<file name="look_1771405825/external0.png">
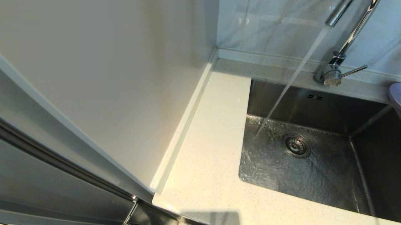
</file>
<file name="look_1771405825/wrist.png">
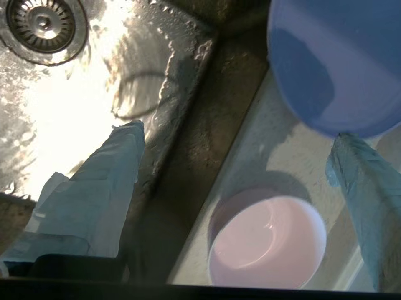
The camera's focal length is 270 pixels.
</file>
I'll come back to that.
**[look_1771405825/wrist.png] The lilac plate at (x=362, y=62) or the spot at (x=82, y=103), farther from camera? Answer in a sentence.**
I think the spot at (x=82, y=103).

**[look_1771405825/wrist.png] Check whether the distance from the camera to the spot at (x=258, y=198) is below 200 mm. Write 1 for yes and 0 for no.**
0

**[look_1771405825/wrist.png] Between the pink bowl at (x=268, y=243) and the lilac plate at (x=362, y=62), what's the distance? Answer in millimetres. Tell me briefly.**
Looks like 214 mm.

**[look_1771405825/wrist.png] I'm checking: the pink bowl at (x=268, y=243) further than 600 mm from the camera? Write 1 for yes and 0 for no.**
0

